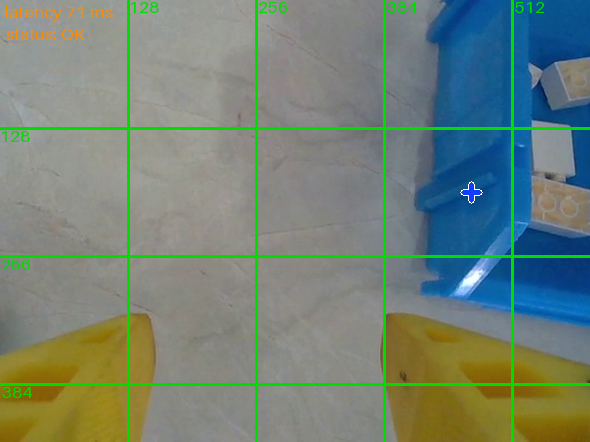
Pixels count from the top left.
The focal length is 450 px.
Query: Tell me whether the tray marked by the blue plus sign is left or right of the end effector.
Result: Easy: right.
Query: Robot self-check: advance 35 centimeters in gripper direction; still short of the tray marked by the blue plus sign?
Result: no
